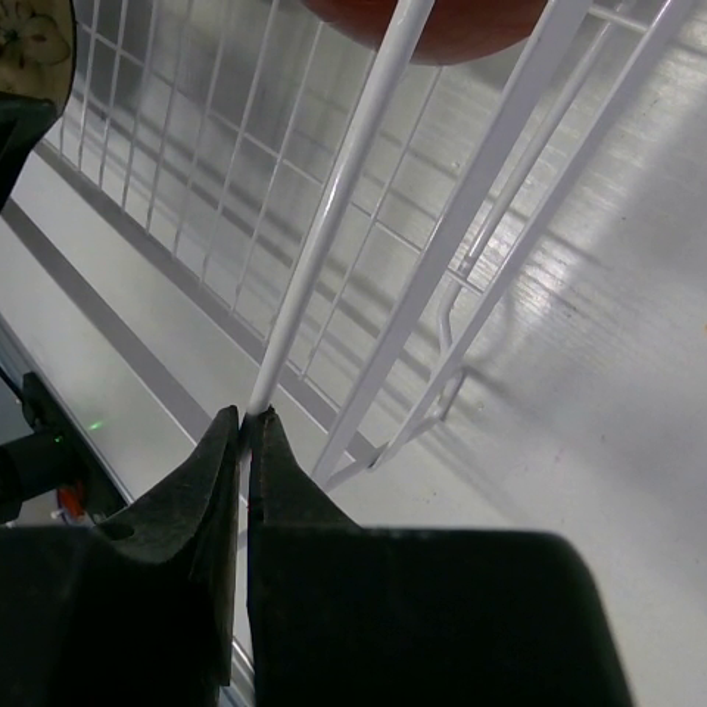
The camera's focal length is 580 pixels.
Query: How far back from the lens is the red bowl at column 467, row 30?
A: 156 mm
B: 44 mm
C: 83 mm
D: 295 mm
Result: A: 156 mm
Query: does the gripper need to shift left to line up with the red bowl
A: Yes
B: No
Result: B: No
